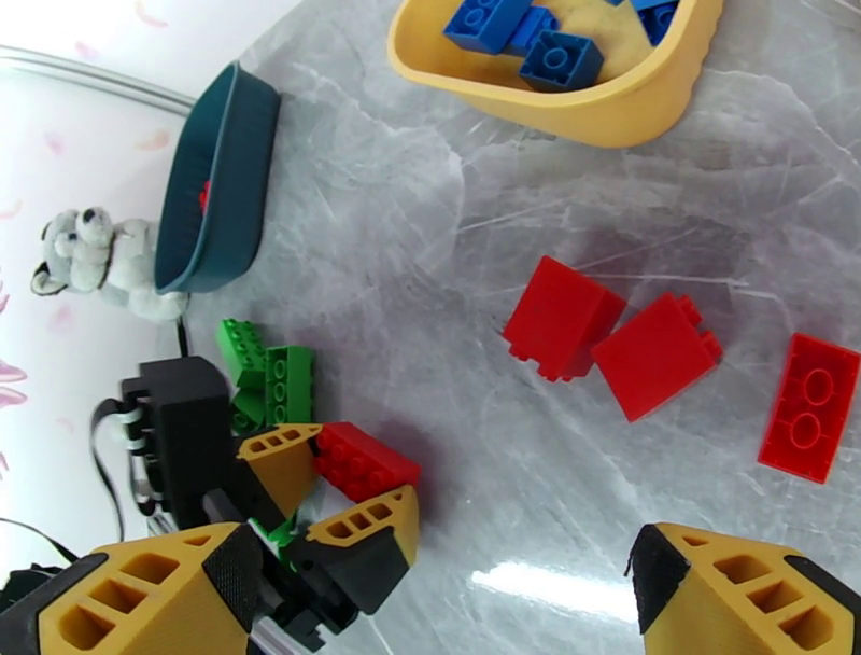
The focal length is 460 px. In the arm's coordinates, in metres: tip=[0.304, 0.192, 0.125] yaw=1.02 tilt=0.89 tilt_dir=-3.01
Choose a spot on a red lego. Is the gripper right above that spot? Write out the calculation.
Red lego: at (566, 312)
Going straight down, the gripper lands at: (611, 477)
Gap right in the image ~ -0.007 m
Gap up in the image ~ 0.069 m
Image right, in the arm's axes = (cos(yaw), sin(yaw)) = (cos(1.02), sin(1.02)) = (0.523, 0.852)
Image up, in the arm's axes = (-sin(yaw), cos(yaw)) = (-0.852, 0.523)
Move = gap right * image right + gap up * image up = -0.007 * (0.523, 0.852) + 0.069 * (-0.852, 0.523) = (-0.062, 0.030) m
Target = tip + move = (0.304, 0.192) + (-0.062, 0.030) = (0.242, 0.222) m
Distance to move = sqrt((-0.062)**2 + 0.030**2) = 0.069 m
Lined up (within 0.02 m)? 0.069 >= 0.02, so no
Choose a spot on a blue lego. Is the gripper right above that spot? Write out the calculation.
Blue lego: at (482, 26)
Going straight down, the gripper lands at: (611, 477)
Gap right in the image ~ -0.027 m
Gap up in the image ~ 0.224 m
Image right, in the arm's axes = (cos(yaw), sin(yaw)) = (cos(1.02), sin(1.02)) = (0.523, 0.852)
Image up, in the arm's axes = (-sin(yaw), cos(yaw)) = (-0.852, 0.523)
Move = gap right * image right + gap up * image up = -0.027 * (0.523, 0.852) + 0.224 * (-0.852, 0.523) = (-0.205, 0.094) m
Target = tip + move = (0.304, 0.192) + (-0.205, 0.094) = (0.099, 0.286) m
Distance to move = sqrt((-0.205)**2 + 0.094**2) = 0.226 m
Lined up (within 0.02 m)? 0.226 >= 0.02, so no
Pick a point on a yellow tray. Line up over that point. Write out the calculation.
Yellow tray: at (638, 98)
Going straight down, the gripper lands at: (611, 477)
Gap right in the image ~ 0.040 m
Gap up in the image ~ 0.139 m
Image right, in the arm's axes = (cos(yaw), sin(yaw)) = (cos(1.02), sin(1.02)) = (0.523, 0.852)
Image up, in the arm's axes = (-sin(yaw), cos(yaw)) = (-0.852, 0.523)
Move = gap right * image right + gap up * image up = 0.040 * (0.523, 0.852) + 0.139 * (-0.852, 0.523) = (-0.098, 0.107) m
Target = tip + move = (0.304, 0.192) + (-0.098, 0.107) = (0.206, 0.299) m
Distance to move = sqrt((-0.098)**2 + 0.107**2) = 0.145 m
Lined up before moving (within 0.02 m)? 0.145 >= 0.02, so no
